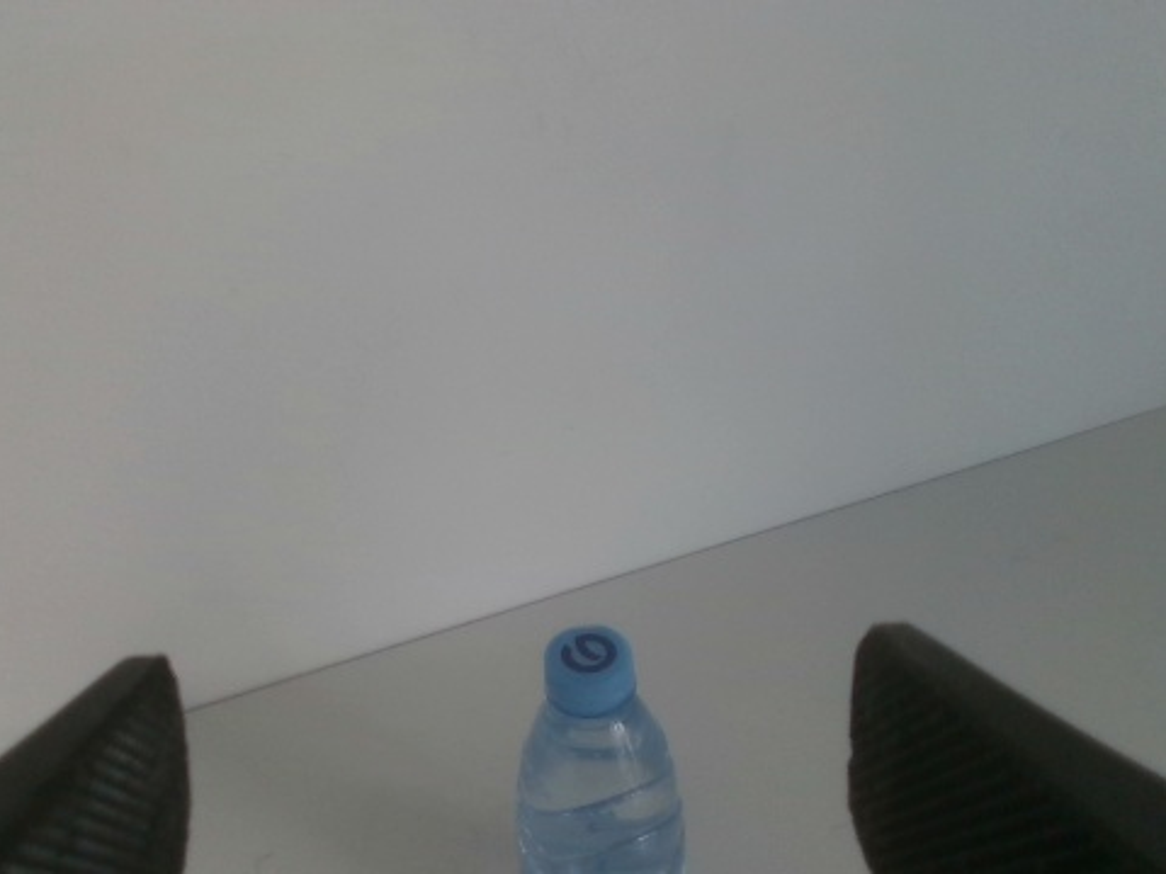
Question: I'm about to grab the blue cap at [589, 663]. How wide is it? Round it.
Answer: Close to 3 cm.

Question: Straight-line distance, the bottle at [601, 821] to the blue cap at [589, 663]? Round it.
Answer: Close to 6 cm.

